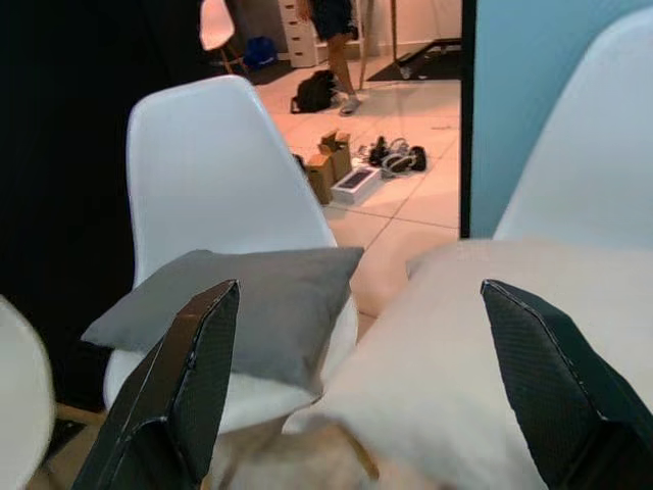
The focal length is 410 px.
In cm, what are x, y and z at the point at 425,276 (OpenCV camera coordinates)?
(13.5, 5.0, 56.7)

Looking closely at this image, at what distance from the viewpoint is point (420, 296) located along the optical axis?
52.2 centimetres

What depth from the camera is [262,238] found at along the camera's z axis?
33.61 inches

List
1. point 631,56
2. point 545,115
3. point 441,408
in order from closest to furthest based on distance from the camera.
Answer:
point 441,408 < point 631,56 < point 545,115

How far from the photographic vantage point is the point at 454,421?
1.190 feet

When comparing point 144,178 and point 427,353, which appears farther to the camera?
point 144,178

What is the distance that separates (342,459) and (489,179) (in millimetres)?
646

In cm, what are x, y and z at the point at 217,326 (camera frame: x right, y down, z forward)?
(-2.4, 1.9, 9.1)

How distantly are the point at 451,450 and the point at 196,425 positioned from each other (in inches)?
13.41

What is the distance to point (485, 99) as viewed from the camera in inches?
27.19

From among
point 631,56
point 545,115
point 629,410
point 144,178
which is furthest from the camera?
point 144,178

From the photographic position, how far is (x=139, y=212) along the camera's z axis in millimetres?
817

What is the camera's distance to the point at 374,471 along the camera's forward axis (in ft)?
2.753

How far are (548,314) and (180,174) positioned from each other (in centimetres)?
83.7

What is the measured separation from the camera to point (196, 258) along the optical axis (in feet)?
2.645

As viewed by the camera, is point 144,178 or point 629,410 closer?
point 629,410

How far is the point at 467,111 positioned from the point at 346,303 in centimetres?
39.3

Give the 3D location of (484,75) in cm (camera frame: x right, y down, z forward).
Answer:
(25.4, -26.7, 67.0)

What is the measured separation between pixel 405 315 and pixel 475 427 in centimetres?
16.2

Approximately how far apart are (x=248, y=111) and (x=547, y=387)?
31.47 inches

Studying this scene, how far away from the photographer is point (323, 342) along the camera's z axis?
0.607 meters

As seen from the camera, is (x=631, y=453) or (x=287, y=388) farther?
(x=287, y=388)

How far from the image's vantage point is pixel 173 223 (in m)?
0.846
